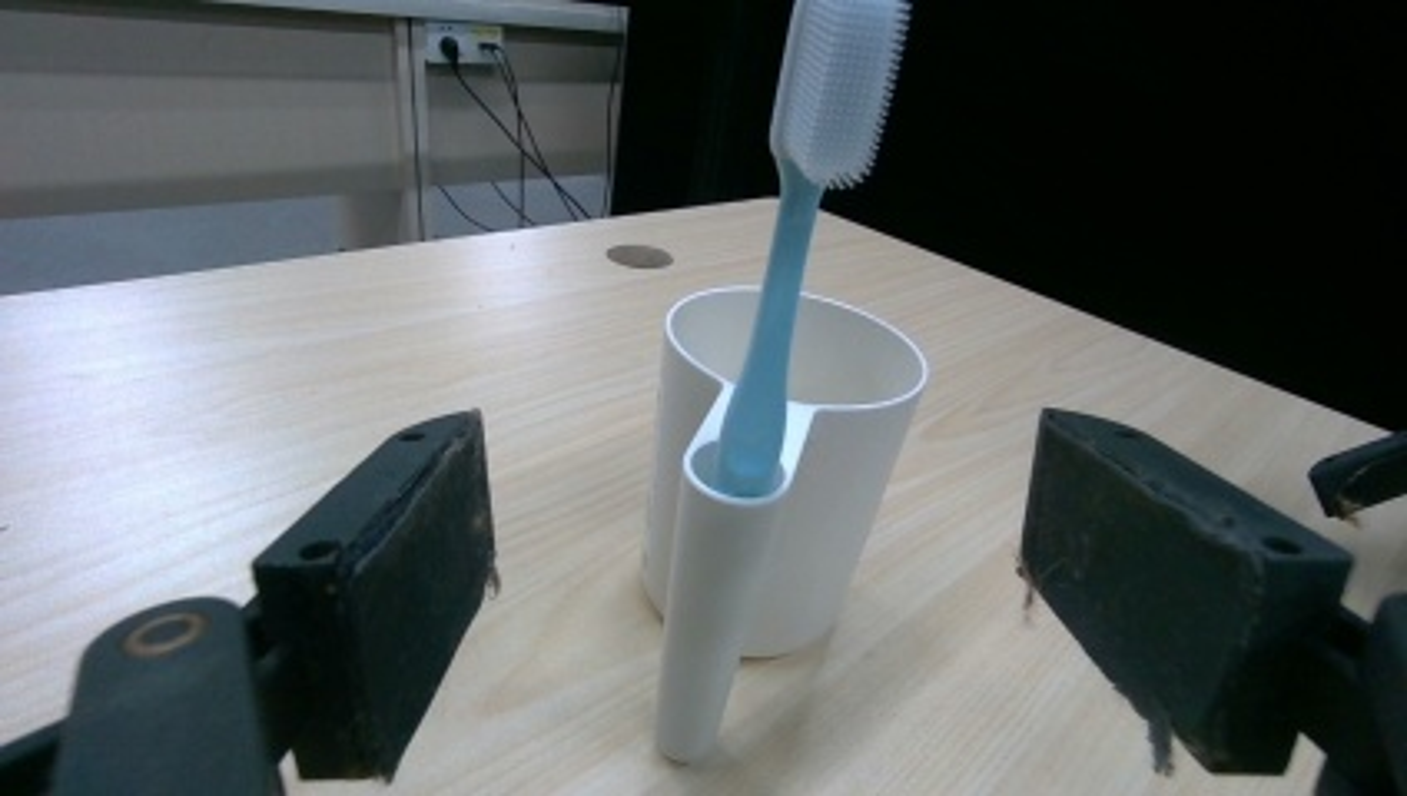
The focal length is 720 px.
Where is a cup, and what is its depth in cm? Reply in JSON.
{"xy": [748, 562], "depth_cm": 14.8}
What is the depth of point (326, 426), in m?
0.304
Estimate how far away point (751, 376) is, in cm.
12.8
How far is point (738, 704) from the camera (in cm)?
21.3
